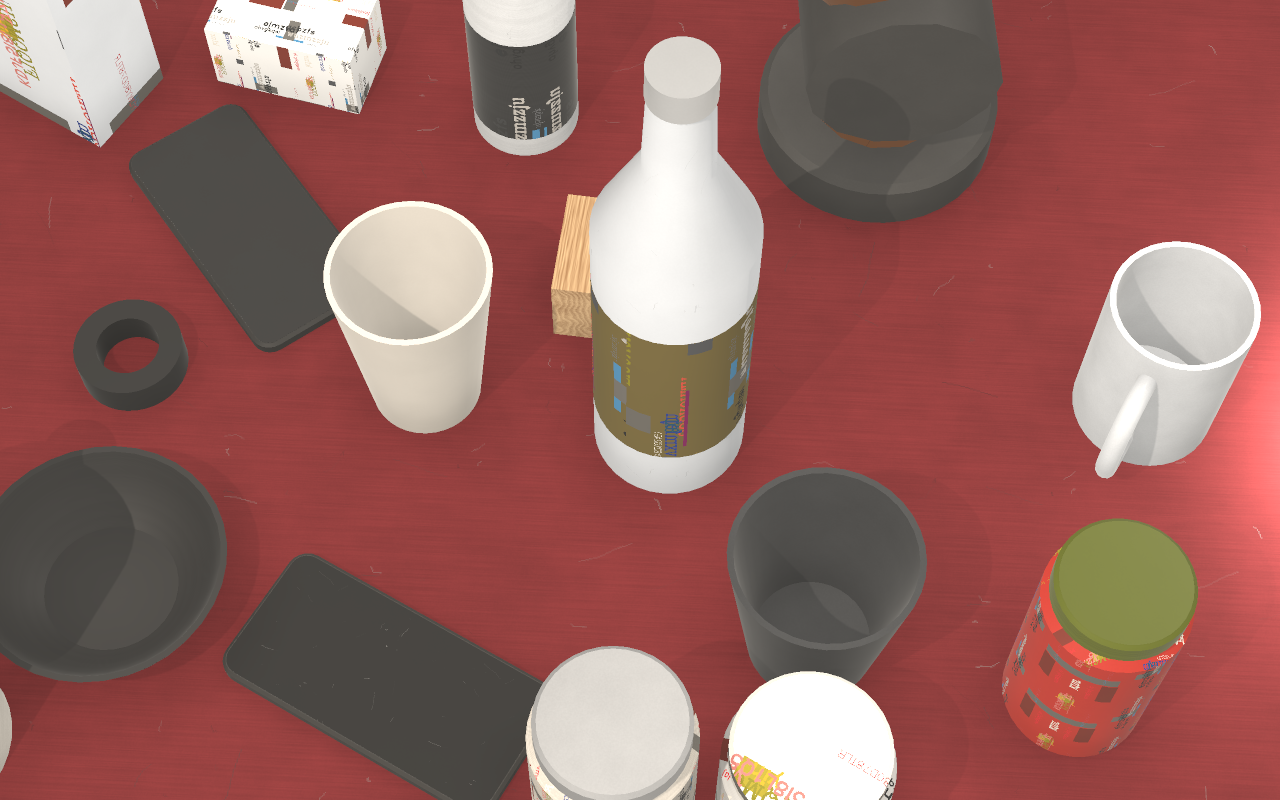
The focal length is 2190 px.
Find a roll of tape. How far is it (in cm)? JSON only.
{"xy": [121, 328], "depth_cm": 112.6}
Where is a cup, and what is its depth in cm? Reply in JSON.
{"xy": [414, 296], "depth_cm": 110.2}
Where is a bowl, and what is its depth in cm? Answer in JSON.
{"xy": [105, 563], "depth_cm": 107.2}
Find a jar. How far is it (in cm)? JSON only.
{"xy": [1099, 636], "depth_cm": 91.7}
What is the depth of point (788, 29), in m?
1.234
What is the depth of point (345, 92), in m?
1.189
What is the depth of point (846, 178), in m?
1.145
